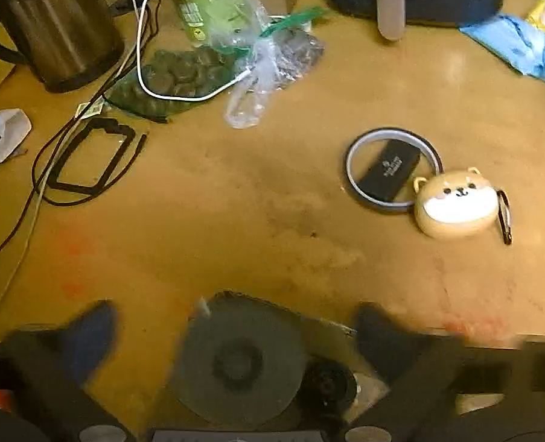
[request] In this picture, how far from the camera is the kettle at 44,5?
[reply] About 52.7 centimetres.
[request] camera to the round lid at 391,167 distance pls
[reply] About 39.3 centimetres.
[request] What's the camera depth reading for the dog-shaped case at 454,204?
[reply] About 32.6 centimetres.
[request] distance camera the spot at 460,181
[reply] About 33.4 centimetres.
[request] Check whether the distance from the camera to the spot at 157,16 exceeds 100 centimetres. Write 1 for yes and 0 for no.
[reply] 0
[request] Checking: how far is the dog-shaped case at 454,204 from the round lid at 391,167?
[reply] About 8.2 centimetres.
